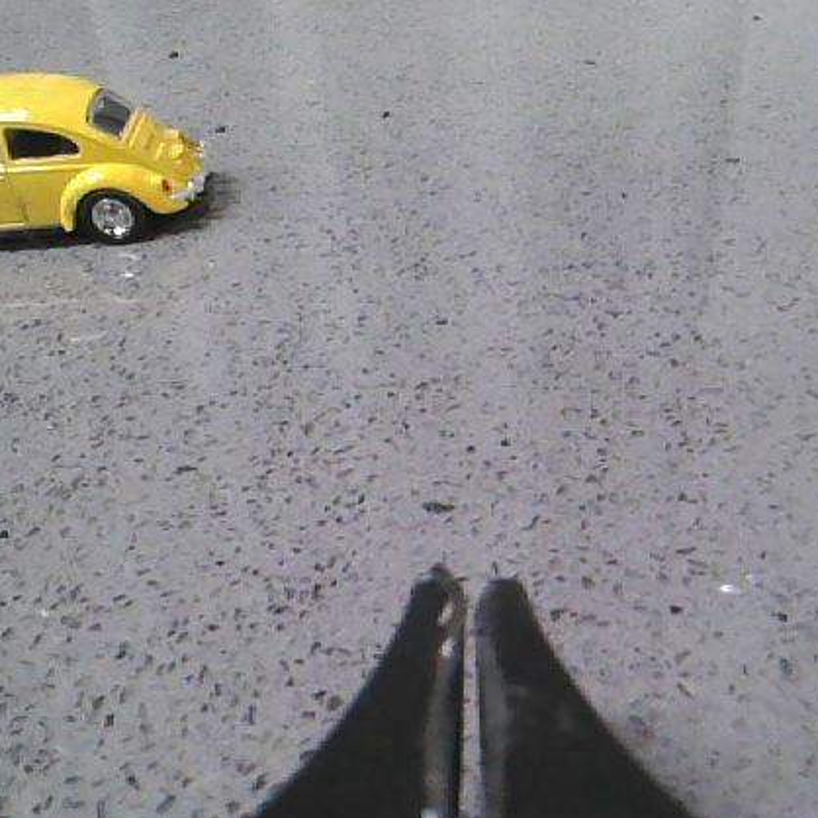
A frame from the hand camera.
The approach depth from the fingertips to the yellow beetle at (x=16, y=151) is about 18 cm.
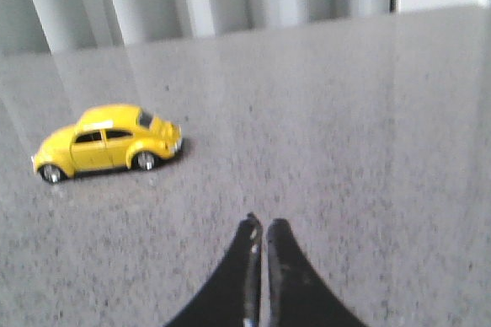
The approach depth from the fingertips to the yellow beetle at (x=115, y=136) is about 18 cm.
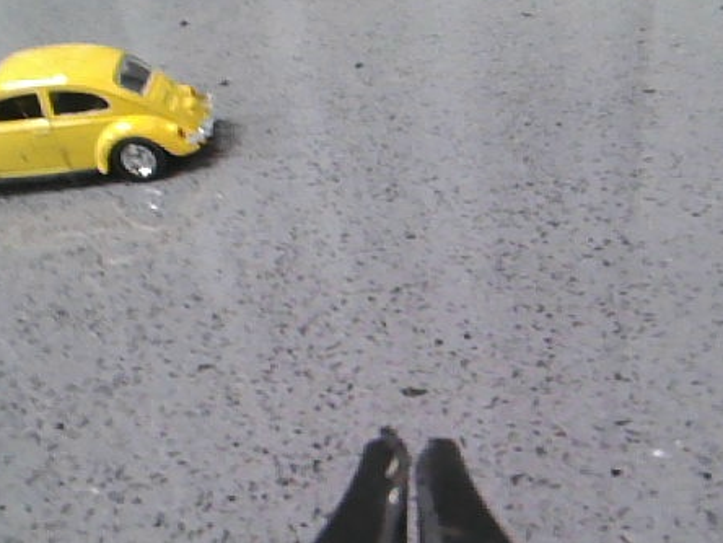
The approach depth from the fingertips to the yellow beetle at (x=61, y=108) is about 18 cm.
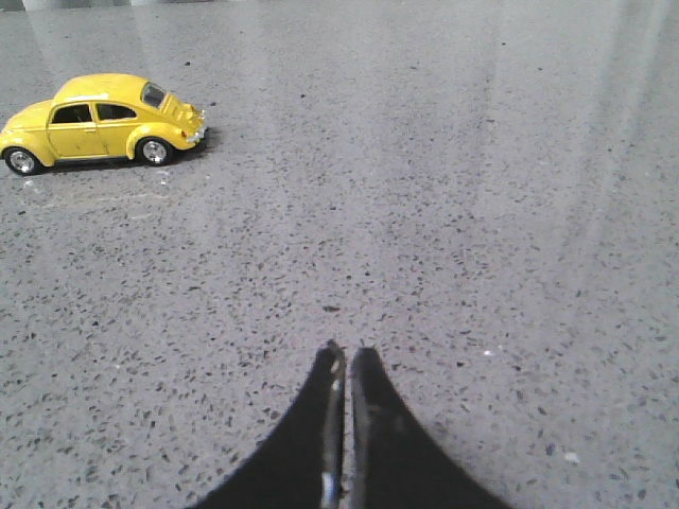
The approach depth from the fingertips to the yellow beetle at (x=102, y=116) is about 18 cm.
